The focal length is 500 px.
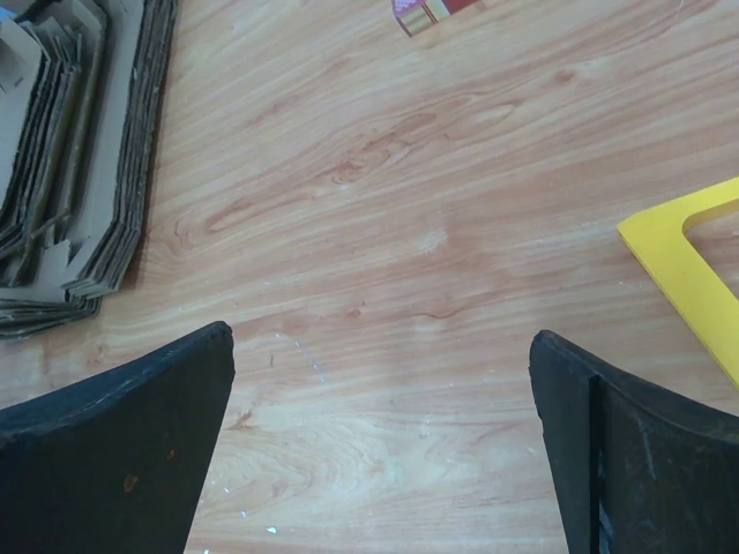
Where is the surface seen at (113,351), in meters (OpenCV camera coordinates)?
(-0.222, 0.065, 0.444)

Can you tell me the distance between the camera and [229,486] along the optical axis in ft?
1.089

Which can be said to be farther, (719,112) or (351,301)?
(351,301)

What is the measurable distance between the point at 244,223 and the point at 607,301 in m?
0.268

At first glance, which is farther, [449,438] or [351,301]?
[351,301]

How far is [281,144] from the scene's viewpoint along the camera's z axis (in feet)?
1.262

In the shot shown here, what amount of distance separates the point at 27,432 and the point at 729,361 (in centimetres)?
21.9

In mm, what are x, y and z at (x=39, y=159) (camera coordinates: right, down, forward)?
(-317, -113, 494)

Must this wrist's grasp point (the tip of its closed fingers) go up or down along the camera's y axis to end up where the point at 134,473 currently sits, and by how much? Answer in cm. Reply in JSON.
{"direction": "down", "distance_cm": 2.0}

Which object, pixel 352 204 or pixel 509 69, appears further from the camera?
pixel 352 204

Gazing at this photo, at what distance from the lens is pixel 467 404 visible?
0.255 metres

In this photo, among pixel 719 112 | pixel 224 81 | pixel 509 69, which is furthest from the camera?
pixel 224 81

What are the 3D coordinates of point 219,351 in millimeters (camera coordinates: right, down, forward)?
(-41, 21, 140)

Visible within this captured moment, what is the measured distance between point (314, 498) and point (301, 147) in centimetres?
24.1

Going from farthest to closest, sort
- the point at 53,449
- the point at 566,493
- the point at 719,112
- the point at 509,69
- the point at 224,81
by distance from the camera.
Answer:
1. the point at 224,81
2. the point at 509,69
3. the point at 719,112
4. the point at 566,493
5. the point at 53,449

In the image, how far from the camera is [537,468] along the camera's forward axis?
0.228m

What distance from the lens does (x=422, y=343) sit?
27.8cm

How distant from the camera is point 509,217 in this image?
0.266 m

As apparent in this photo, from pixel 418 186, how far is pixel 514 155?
6.1 centimetres

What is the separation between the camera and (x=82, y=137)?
0.506m

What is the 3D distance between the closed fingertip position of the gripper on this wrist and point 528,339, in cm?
12.4

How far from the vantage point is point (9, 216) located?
0.479m

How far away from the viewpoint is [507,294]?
25.7 centimetres

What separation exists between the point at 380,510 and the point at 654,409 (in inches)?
8.61

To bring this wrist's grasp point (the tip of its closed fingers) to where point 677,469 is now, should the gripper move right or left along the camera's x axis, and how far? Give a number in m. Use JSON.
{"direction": "right", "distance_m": 0.040}

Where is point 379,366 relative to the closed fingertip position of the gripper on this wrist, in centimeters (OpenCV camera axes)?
(0.3, 3.5, 14.0)

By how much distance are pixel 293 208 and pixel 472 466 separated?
0.698 feet
